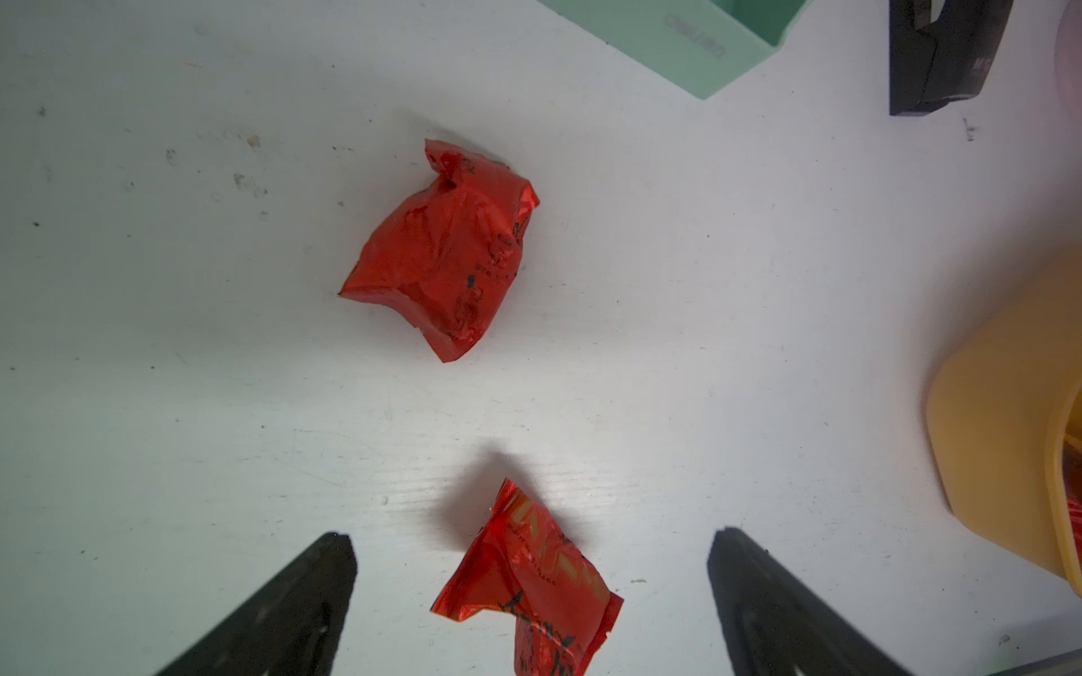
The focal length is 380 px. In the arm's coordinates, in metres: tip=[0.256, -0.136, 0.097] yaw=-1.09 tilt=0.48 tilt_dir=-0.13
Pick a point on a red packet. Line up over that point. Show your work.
Red packet: pixel (524, 573)
Where the gripper would land: (483, 432)
Offset right in the picture: about 0.010 m
Offset up in the picture: about -0.044 m
Picture right, in the arm's axes = (cos(yaw), sin(yaw)) = (cos(-1.09), sin(-1.09)) = (0.462, -0.887)
Picture up, in the arm's axes = (-sin(yaw), cos(yaw)) = (0.887, 0.462)
Move = offset right * picture right + offset up * picture up = 0.010 * (0.462, -0.887) + (-0.044) * (0.887, 0.462) = (-0.034, -0.029) m
New position = tip + move = (0.256, -0.136) + (-0.034, -0.029) = (0.222, -0.165) m
Distance to move = sqrt((-0.034)^2 + (-0.029)^2) = 0.045 m
Lined up before moving (within 0.02 m)? 0.045 >= 0.02, so no
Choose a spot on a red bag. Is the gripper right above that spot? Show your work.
Red bag: pixel (441, 257)
Where the gripper would land: (483, 432)
Offset right in the picture: about -0.020 m
Offset up in the picture: about 0.072 m
Picture right, in the arm's axes = (cos(yaw), sin(yaw)) = (cos(-1.09), sin(-1.09)) = (0.462, -0.887)
Picture up, in the arm's axes = (-sin(yaw), cos(yaw)) = (0.887, 0.462)
Move = offset right * picture right + offset up * picture up = -0.020 * (0.462, -0.887) + 0.072 * (0.887, 0.462) = (0.055, 0.051) m
New position = tip + move = (0.256, -0.136) + (0.055, 0.051) = (0.311, -0.085) m
Distance to move = sqrt(0.055^2 + 0.051^2) = 0.075 m
Lined up (within 0.02 m)? 0.075 >= 0.02, so no
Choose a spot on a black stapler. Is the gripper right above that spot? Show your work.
Black stapler: pixel (944, 50)
Where the gripper would land: (483, 432)
Offset right in the picture: about 0.258 m
Offset up in the picture: about 0.189 m
Picture right, in the arm's axes = (cos(yaw), sin(yaw)) = (cos(-1.09), sin(-1.09)) = (0.462, -0.887)
Picture up, in the arm's axes = (-sin(yaw), cos(yaw)) = (0.887, 0.462)
Move = offset right * picture right + offset up * picture up = 0.258 * (0.462, -0.887) + 0.189 * (0.887, 0.462) = (0.287, -0.142) m
New position = tip + move = (0.256, -0.136) + (0.287, -0.142) = (0.543, -0.278) m
Distance to move = sqrt(0.287^2 + (-0.142)^2) = 0.320 m
Lined up (within 0.02 m)? 0.320 >= 0.02, so no
